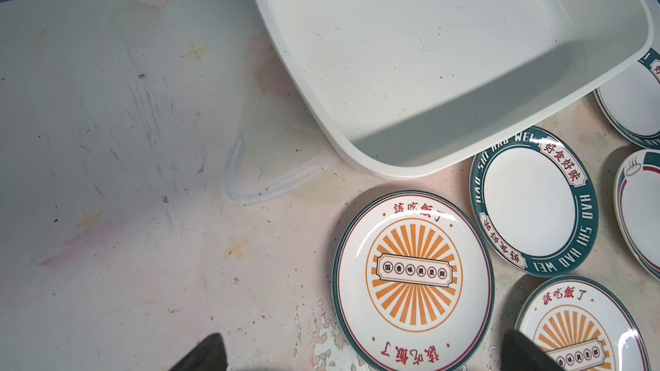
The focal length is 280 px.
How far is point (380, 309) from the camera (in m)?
0.296
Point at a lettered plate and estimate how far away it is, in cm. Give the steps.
Position in the image: (413, 270)
Opposite edges: (340, 324), (485, 248)
Size in the image = √((485 − 340)² + (324 − 248)²) = 164 px
Physical size ≈ 17.7 cm
Distance = focal length × physical size ÷ size in the image = 280 × 17.7 ÷ 164 = 30.2 cm
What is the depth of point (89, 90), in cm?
29.7
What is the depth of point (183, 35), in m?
0.329
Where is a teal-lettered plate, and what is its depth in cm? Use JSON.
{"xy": [637, 97], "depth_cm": 45.4}
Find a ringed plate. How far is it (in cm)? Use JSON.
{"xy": [575, 319], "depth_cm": 33.9}
